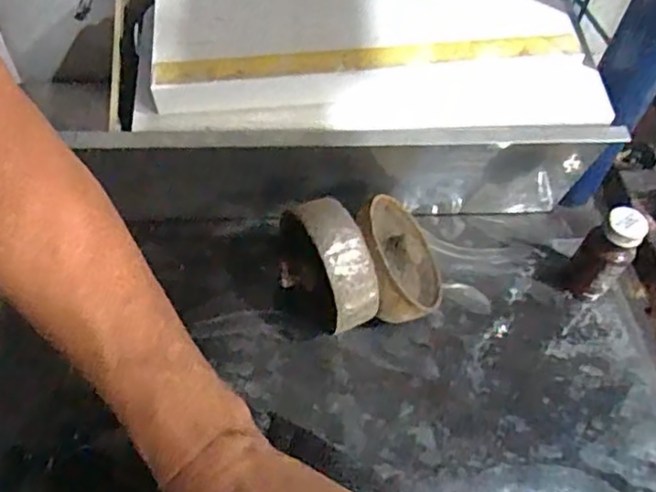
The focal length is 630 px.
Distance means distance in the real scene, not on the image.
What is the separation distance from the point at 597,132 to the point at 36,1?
472mm

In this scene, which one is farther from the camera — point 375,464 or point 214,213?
point 214,213

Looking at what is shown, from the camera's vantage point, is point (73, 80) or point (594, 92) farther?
point (73, 80)

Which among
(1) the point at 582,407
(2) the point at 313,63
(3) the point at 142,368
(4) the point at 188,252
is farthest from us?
(4) the point at 188,252

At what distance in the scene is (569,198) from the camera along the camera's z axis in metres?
0.581

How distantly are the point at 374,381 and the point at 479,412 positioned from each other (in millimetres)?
79

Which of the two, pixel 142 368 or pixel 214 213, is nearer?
pixel 142 368

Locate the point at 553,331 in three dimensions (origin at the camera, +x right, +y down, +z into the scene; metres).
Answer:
(0.180, 0.066, 0.519)

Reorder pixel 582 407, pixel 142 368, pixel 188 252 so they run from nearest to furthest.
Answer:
1. pixel 142 368
2. pixel 582 407
3. pixel 188 252

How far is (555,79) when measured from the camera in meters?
0.441

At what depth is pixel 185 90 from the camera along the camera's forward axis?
0.426 meters

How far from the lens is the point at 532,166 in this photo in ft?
1.838

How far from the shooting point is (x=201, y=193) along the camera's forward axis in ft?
1.800

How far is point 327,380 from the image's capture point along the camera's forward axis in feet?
1.597

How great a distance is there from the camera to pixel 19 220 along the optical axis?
0.316 meters

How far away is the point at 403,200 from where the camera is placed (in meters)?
0.534

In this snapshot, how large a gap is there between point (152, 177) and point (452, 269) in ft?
0.897

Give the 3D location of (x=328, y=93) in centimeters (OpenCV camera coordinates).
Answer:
(0.0, -10.7, 43.2)

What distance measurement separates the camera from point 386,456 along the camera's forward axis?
0.460 m

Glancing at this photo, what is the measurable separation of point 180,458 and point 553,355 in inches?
12.38

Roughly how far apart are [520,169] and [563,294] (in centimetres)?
11.4

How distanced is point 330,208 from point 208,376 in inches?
6.53

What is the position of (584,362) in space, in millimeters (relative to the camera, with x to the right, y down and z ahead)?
(198, 88, 507)
